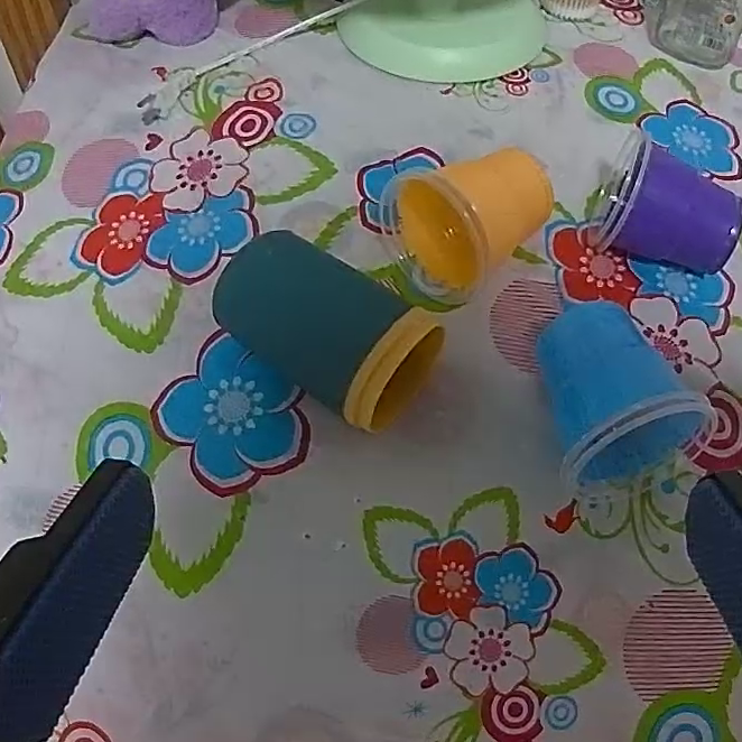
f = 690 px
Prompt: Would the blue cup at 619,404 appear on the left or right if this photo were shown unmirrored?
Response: right

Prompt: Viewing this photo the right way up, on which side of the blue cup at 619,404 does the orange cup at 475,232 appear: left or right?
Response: left

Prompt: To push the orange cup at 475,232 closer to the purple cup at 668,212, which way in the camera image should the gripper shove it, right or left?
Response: right

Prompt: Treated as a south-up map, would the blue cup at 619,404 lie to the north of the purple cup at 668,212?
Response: yes

